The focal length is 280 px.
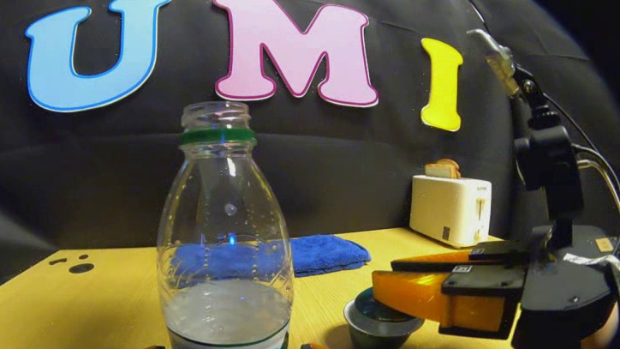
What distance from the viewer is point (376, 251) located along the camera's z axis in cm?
53.7

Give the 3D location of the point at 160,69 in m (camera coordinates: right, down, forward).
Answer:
(-0.258, -0.243, 0.438)

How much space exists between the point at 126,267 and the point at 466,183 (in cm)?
71.3

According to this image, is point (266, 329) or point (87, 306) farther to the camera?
point (87, 306)

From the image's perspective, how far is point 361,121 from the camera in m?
0.62

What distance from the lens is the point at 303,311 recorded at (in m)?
0.30

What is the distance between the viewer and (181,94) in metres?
0.46

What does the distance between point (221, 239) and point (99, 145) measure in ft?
1.62

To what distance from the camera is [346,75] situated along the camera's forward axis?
1.914ft

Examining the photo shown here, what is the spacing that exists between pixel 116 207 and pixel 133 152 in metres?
0.14

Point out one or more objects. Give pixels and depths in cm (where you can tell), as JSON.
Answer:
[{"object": "wooden table", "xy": [53, 333], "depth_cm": 16.4}, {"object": "blue towel", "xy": [319, 254], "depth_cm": 45.7}, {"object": "teacup", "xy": [378, 327], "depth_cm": 20.2}, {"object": "white toaster", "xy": [451, 208], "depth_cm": 57.3}, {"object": "water bottle", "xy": [225, 279]}]

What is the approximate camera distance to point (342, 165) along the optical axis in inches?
24.41

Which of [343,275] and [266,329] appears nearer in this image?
[266,329]

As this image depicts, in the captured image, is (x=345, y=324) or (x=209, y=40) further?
(x=209, y=40)

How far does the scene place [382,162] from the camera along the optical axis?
66.2 centimetres

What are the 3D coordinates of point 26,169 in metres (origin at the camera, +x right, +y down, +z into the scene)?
(-0.570, -0.053, 0.351)

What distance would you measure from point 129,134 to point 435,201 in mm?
685

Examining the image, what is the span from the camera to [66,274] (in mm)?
321
